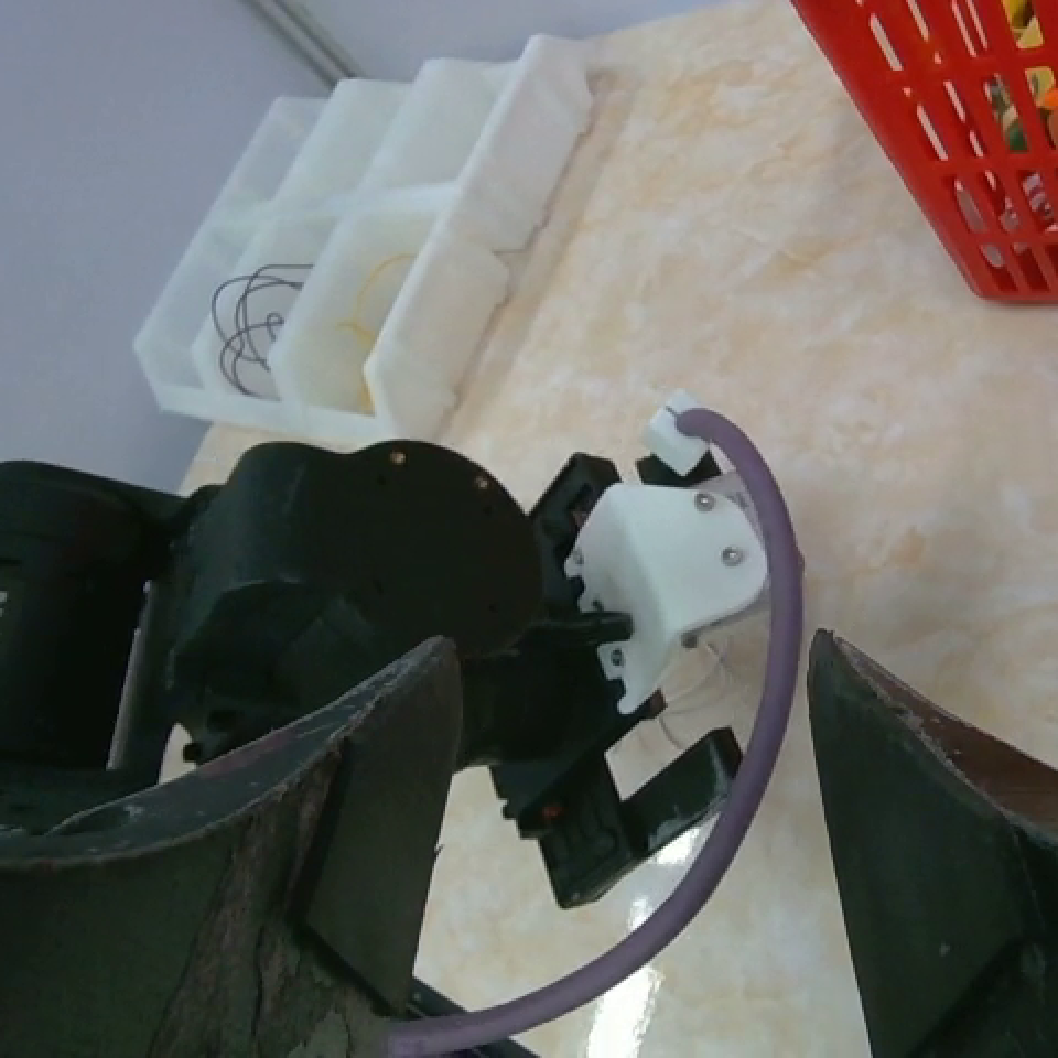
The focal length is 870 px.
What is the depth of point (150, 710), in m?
0.213
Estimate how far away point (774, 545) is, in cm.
23.5
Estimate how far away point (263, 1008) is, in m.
0.071
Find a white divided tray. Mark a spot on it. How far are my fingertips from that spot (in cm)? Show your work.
Where the fingertips would meet: pixel (635, 653), depth: about 14.9 cm
White divided tray: pixel (360, 221), depth: about 64.9 cm
Forward = object depth - fingertip depth = 64.9 - 14.9 = 50.0 cm
Right of the fingertips: about -22.0 cm
Down from the fingertips: about -25.8 cm
Distance = sqrt(forward^2 + right^2 + down^2) = sqrt(50.0^2 + (-22.0)^2 + (-25.8)^2) = 60.4 cm
